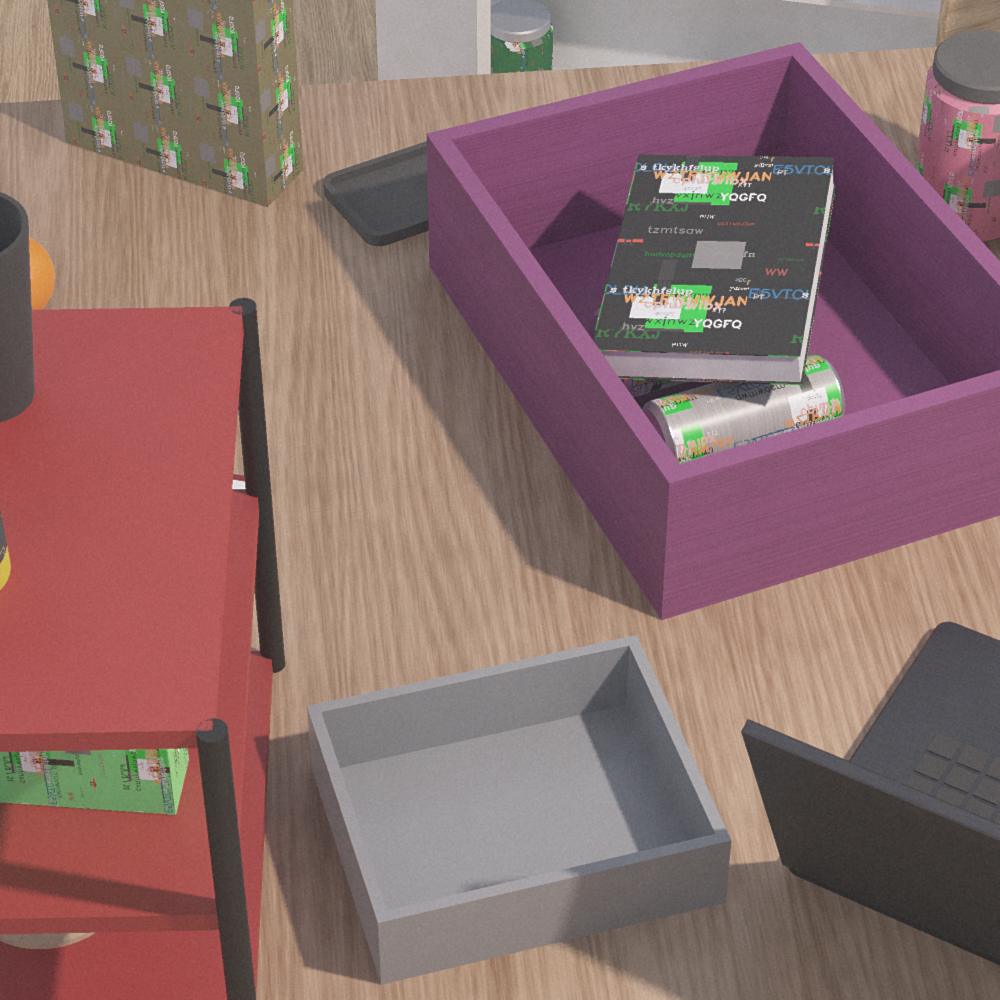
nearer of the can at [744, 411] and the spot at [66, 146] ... the can at [744, 411]
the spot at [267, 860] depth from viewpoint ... 157 cm
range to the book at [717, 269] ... 181 cm
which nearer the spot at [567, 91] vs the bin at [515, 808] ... the bin at [515, 808]
